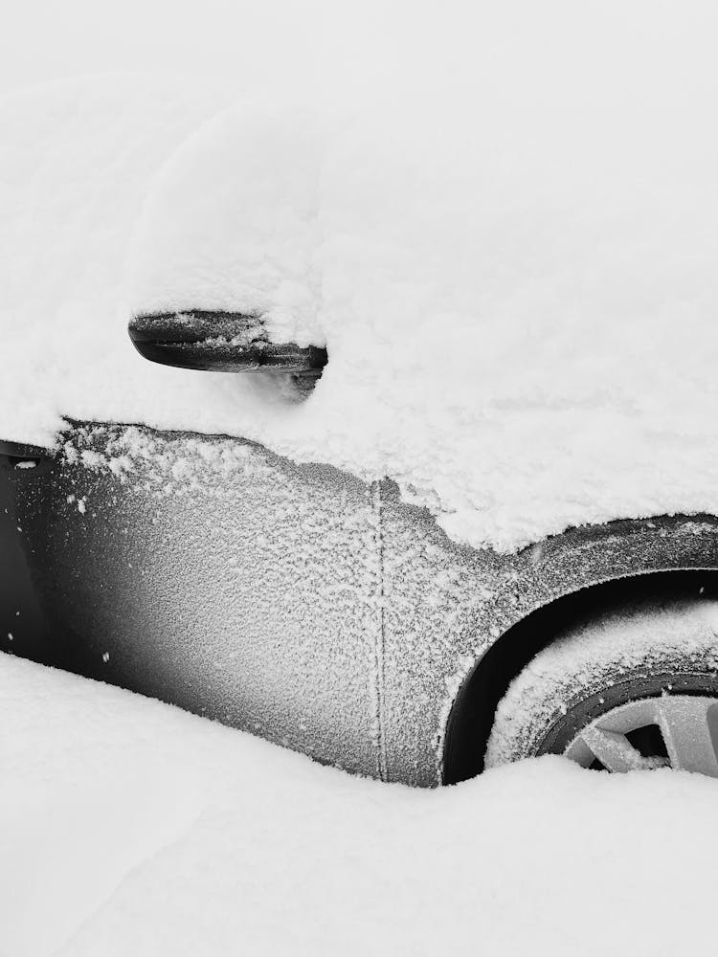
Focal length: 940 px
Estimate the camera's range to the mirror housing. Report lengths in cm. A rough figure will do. 113
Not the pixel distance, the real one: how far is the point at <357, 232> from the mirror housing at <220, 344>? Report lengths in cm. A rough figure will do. 22
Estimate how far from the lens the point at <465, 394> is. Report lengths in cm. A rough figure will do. 111
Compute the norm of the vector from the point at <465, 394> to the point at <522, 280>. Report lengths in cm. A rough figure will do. 15
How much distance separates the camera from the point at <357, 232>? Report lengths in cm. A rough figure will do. 116
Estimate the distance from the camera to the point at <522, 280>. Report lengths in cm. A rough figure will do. 109
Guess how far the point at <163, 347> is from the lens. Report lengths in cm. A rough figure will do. 114
